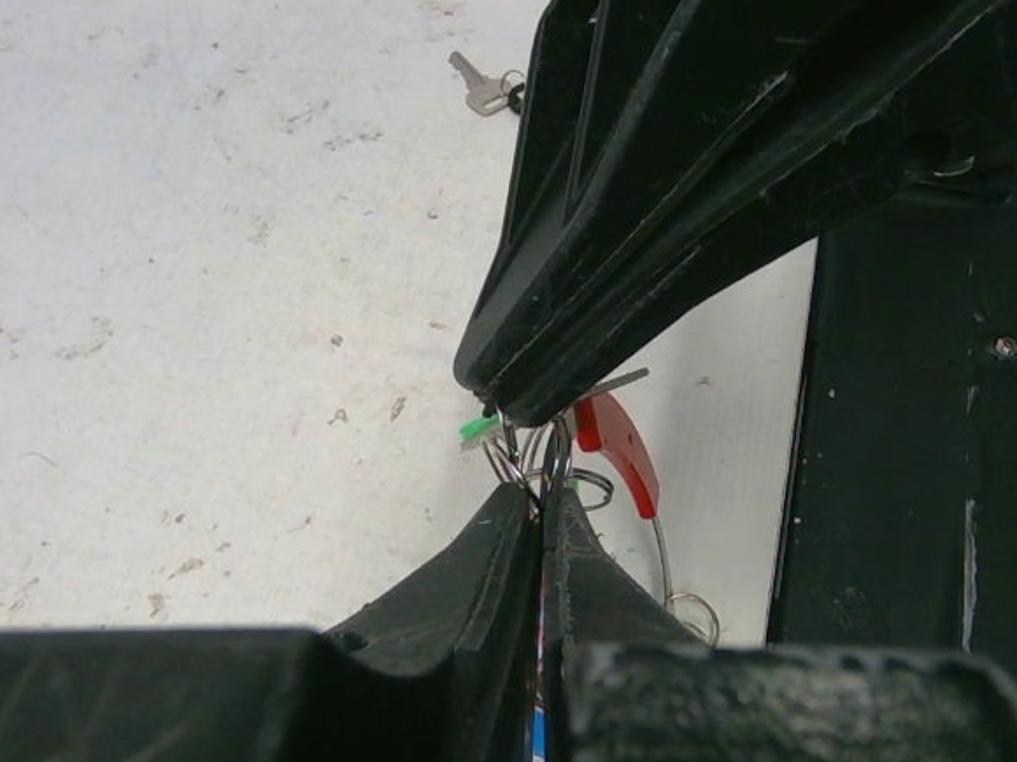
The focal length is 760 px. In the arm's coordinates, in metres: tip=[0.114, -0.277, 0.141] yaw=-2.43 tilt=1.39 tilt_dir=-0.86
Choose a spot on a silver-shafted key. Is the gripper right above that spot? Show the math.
Silver-shafted key: at (484, 90)
Going straight down, the gripper lands at: (559, 646)
Error right in the picture: about -0.044 m
Error up in the picture: about 0.282 m
Picture right, in the arm's axes = (cos(yaw), sin(yaw)) = (cos(-2.43), sin(-2.43)) = (-0.757, -0.653)
Picture up, in the arm's axes = (-sin(yaw), cos(yaw)) = (0.653, -0.757)
Move = error right * picture right + error up * picture up = -0.044 * (-0.757, -0.653) + 0.282 * (0.653, -0.757) = (0.217, -0.185) m
Target = tip + move = (0.114, -0.277) + (0.217, -0.185) = (0.331, -0.462) m
Length of the move = sqrt(0.217^2 + (-0.185)^2) = 0.285 m
Lined up (within 0.02 m)? 0.285 >= 0.02, so no
